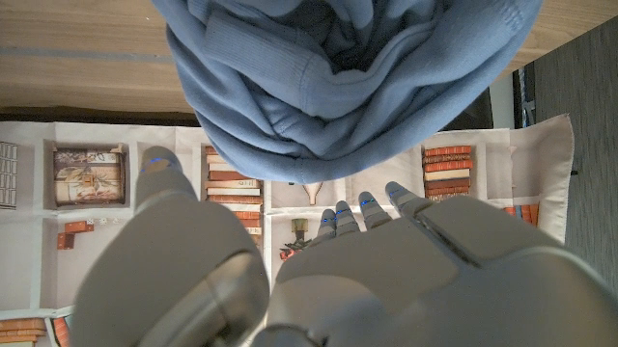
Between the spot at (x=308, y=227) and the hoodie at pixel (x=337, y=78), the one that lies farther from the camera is the spot at (x=308, y=227).
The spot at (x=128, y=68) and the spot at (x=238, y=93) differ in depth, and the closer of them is the spot at (x=238, y=93).
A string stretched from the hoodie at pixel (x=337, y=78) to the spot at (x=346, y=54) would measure 0.042m.
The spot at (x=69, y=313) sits 0.484m from the camera.
